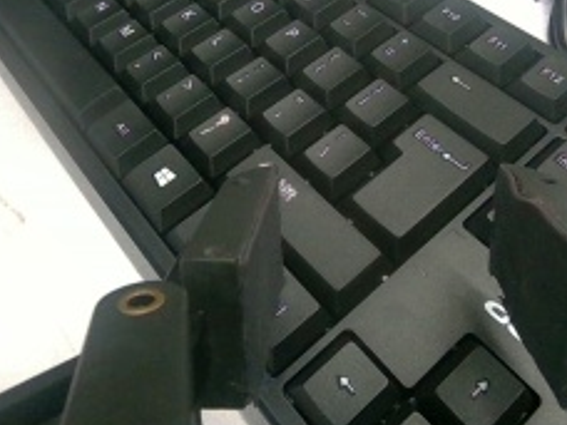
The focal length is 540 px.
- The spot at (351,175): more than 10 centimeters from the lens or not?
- Yes
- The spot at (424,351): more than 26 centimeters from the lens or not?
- No
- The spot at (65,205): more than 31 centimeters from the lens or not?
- No
